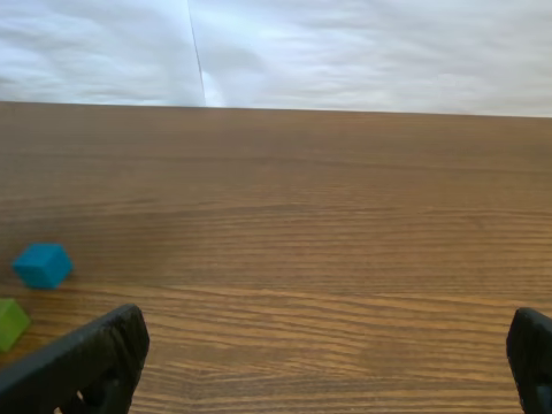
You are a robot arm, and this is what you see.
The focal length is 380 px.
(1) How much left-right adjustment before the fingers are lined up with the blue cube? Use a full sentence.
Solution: Centering the tool tip on the blue cube calls for a sideways translation of 23.1 centimetres left.
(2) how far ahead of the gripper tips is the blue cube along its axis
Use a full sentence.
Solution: To be level with the blue cube, the gripper must still advance 16.8 centimetres.
